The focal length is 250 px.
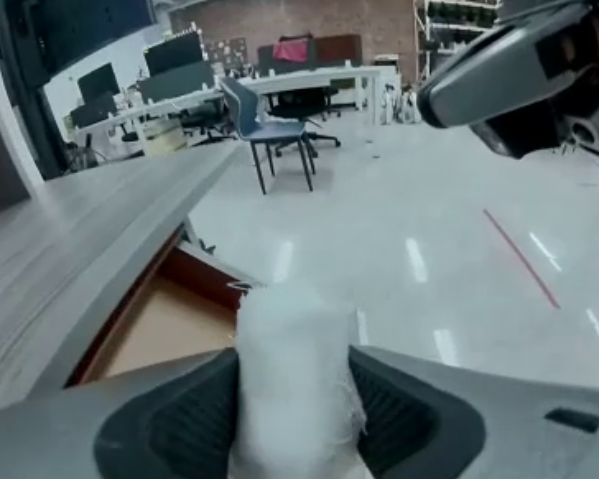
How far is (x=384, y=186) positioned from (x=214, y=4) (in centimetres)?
449.2

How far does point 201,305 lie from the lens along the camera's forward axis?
0.789 ft

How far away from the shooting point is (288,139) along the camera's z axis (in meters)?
1.48

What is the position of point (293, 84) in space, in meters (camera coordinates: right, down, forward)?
(-0.037, -1.264, 1.815)

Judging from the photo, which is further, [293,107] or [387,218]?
[293,107]

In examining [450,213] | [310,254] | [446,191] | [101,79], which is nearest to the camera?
[310,254]

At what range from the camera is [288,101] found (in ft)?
7.06

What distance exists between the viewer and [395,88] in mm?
2996

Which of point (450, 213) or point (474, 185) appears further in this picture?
point (474, 185)

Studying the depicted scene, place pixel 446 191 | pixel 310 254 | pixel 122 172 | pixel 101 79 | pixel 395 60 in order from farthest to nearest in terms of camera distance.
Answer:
pixel 395 60 > pixel 101 79 > pixel 446 191 > pixel 310 254 > pixel 122 172

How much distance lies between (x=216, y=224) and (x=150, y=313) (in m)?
1.39

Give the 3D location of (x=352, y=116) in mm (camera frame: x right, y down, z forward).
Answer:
(866, -1958, 3648)

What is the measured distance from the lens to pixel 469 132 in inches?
102.72

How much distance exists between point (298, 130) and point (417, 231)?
3.110 ft

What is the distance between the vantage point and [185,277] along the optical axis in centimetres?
23.2

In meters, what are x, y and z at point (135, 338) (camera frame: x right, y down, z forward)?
(-0.142, 0.088, 0.185)

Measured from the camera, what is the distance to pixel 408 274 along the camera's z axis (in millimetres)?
1062

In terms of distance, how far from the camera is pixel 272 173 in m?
2.03

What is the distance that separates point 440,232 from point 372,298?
0.60 metres

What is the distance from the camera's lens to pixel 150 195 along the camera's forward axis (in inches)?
5.87

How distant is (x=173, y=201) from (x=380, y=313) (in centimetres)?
93.6

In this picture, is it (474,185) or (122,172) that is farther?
(474,185)

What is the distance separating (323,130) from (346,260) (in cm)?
243.3
